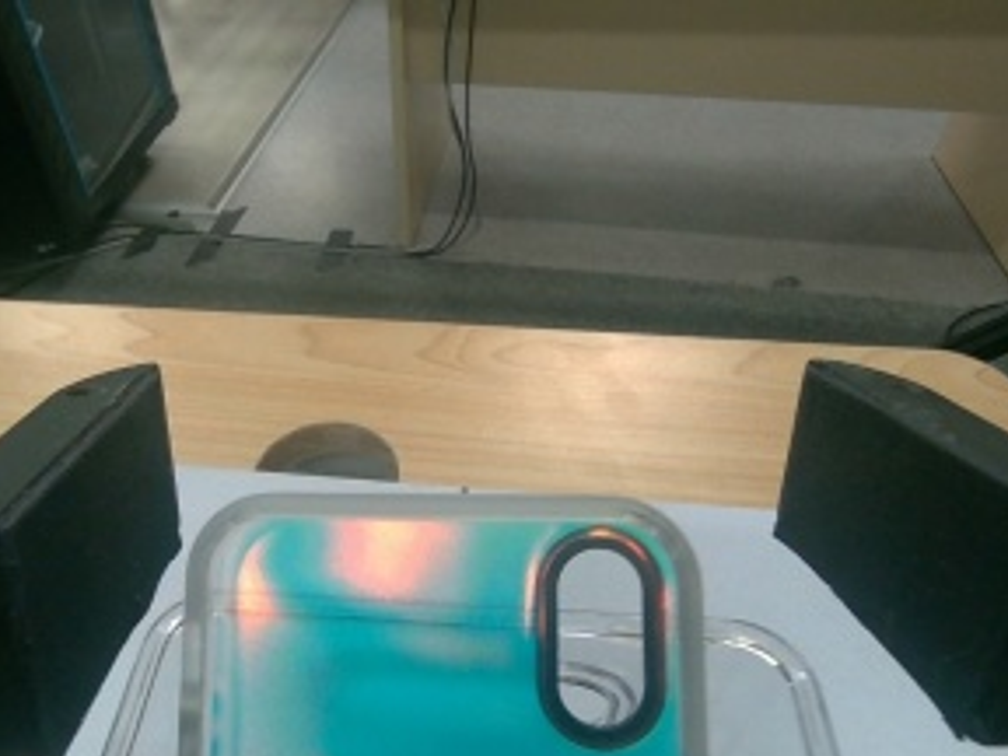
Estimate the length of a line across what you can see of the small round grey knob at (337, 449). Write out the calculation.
Real size ~ 4.4 cm
Edges: (272, 444), (394, 454)
Apparent size = sqrt((394 - 272)**2 + (454 - 444)**2) = 122 px
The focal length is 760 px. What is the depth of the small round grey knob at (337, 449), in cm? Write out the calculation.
Depth = focal length * real size / apparent size = 760 * 4.4 / 122 = 27.4 cm
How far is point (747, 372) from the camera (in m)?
0.294
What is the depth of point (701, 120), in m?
1.975
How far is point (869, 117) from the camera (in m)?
2.011
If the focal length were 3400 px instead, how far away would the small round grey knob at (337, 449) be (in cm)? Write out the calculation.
Depth = focal length * real size / apparent size = 3400 * 4.4 / 122 = 122.6 cm
